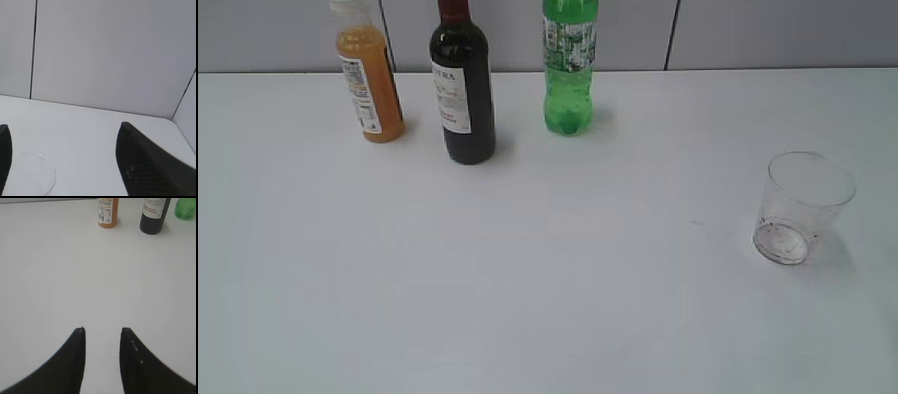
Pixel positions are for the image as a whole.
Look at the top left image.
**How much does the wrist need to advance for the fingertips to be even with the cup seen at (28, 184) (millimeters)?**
About 157mm.

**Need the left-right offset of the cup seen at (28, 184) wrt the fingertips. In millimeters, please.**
Left by 57mm.

